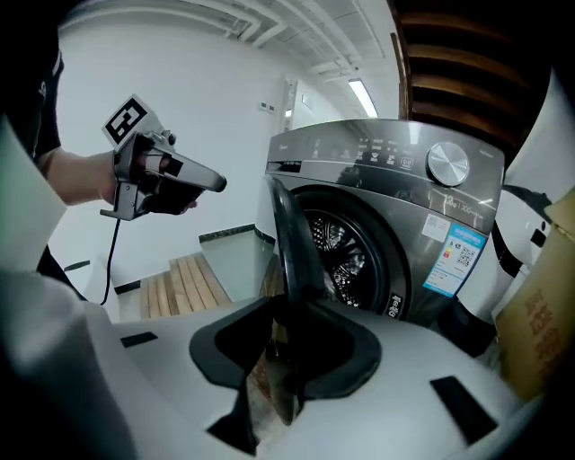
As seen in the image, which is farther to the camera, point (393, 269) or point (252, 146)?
point (252, 146)

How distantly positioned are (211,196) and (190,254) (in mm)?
645

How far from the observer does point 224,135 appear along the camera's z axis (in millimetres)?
1057

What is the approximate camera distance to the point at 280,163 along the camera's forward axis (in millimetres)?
383

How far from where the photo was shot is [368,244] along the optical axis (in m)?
0.24

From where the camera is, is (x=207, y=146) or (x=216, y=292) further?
(x=207, y=146)

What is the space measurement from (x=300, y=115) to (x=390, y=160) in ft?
6.00

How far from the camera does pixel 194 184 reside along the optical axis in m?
0.14

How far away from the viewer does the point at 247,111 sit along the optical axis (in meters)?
1.09

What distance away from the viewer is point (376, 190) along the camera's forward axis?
0.20 m

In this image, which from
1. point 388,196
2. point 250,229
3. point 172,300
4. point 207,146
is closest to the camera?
point 388,196

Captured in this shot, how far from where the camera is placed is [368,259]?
0.803 feet

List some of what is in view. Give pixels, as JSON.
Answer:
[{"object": "round door", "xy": [290, 248]}]

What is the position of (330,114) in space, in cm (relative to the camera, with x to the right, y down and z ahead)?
(69.1, -197.8, 182.9)

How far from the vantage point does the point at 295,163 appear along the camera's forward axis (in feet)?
1.09

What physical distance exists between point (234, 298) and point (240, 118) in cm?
162.1

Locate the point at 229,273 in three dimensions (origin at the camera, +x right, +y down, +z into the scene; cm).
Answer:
(-50.5, 35.7, 106.9)

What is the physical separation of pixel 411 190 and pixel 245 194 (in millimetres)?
1506
